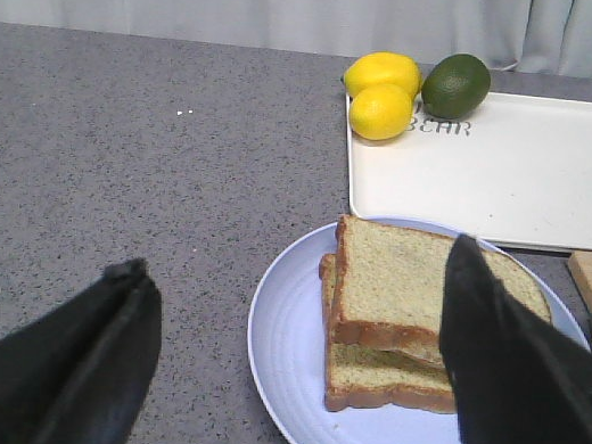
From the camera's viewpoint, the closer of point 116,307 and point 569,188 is point 116,307.
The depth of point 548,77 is 744 mm.
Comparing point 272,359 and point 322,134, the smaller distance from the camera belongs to point 272,359.
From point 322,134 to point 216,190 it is 144 mm.
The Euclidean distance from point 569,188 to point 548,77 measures 265 mm.
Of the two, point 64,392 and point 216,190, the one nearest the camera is point 64,392.
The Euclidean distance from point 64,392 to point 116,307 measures 18 mm.
